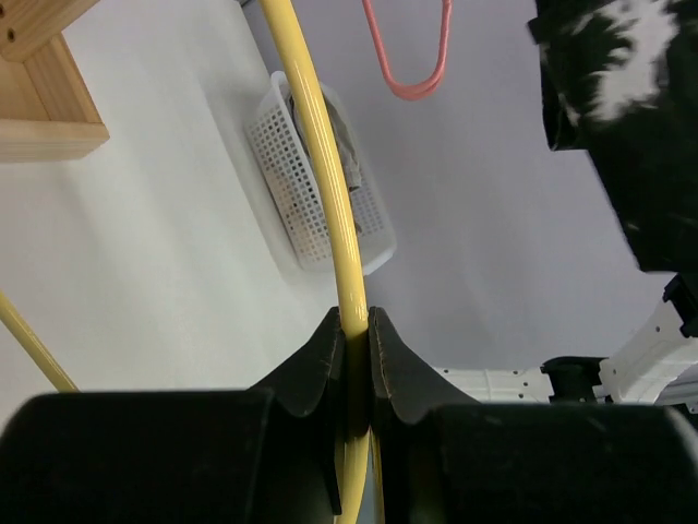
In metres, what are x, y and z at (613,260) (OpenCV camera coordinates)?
(0.466, -0.004, 0.761)

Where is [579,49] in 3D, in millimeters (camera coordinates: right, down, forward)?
(143, -135, 267)

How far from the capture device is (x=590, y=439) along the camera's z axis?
0.032m

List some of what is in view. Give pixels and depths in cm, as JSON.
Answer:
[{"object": "trousers", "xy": [633, 120], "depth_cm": 26.4}, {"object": "yellow rod", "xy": [327, 164], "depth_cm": 10.3}]

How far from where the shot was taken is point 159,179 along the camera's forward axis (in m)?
0.518

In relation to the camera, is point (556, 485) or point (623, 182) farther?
point (623, 182)

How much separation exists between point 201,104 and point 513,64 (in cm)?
53.3

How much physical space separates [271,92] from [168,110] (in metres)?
0.156

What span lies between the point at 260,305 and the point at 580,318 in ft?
1.967

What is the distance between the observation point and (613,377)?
0.569 metres

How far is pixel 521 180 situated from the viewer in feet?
2.571

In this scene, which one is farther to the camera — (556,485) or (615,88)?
(615,88)

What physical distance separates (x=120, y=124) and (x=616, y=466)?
22.56 inches

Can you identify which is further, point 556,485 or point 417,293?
point 417,293

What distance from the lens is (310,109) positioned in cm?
10.0

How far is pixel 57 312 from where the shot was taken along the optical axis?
36.9cm

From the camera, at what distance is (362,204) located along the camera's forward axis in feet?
2.890

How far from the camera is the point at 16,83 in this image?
393 millimetres
